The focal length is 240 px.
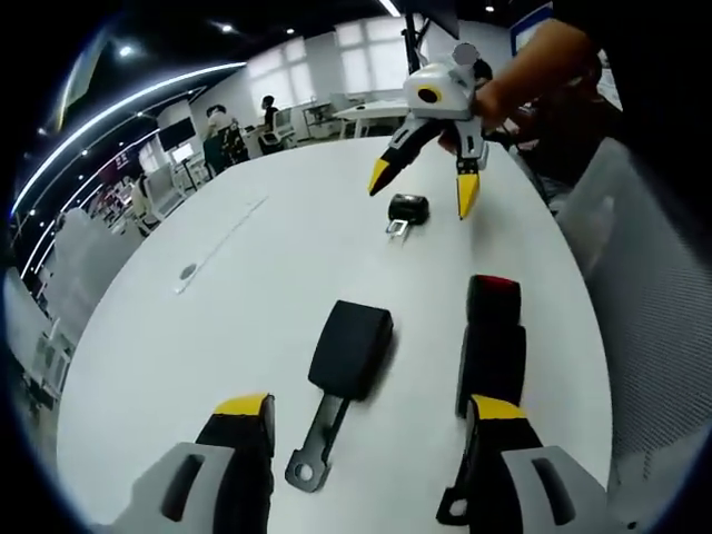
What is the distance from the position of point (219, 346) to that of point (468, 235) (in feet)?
1.096

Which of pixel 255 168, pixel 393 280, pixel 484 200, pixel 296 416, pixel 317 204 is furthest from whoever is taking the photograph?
pixel 255 168

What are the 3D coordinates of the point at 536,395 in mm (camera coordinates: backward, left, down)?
(-145, -140, 91)

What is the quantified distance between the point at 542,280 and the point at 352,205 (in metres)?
0.305

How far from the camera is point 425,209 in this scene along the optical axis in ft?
1.015

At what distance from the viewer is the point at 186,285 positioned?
0.312 meters

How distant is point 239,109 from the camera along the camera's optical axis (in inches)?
140.43

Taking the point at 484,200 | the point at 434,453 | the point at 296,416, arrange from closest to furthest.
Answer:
1. the point at 434,453
2. the point at 296,416
3. the point at 484,200

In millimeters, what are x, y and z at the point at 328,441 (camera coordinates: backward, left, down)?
(-148, 30, 116)

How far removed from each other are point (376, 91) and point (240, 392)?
456.2cm

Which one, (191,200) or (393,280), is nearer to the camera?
(393,280)

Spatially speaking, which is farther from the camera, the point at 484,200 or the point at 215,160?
the point at 215,160

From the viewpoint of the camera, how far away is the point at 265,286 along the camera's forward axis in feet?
0.906

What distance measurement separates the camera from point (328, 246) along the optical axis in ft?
1.015

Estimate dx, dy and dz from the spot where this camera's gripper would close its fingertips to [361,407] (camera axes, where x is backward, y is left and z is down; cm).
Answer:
(-5.2, 1.0, 3.7)

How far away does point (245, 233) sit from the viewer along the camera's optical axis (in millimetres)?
383

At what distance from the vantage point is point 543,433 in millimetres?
122

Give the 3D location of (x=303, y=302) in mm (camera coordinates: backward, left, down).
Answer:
(-250, 72, 17)

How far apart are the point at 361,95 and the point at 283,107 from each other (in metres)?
1.686

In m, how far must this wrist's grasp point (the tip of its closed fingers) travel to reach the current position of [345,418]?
0.068

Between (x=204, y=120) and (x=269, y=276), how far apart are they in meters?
5.838

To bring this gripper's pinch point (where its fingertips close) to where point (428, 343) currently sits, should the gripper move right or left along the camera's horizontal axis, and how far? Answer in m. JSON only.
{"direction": "right", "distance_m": 0.048}

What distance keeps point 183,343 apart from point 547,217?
571 mm

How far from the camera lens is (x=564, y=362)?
6.11 inches

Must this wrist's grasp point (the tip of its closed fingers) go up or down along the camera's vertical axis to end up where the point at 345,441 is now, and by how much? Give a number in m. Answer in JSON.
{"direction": "down", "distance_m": 0.058}

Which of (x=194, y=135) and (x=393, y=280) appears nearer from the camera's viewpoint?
(x=393, y=280)

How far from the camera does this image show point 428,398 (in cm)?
16.5
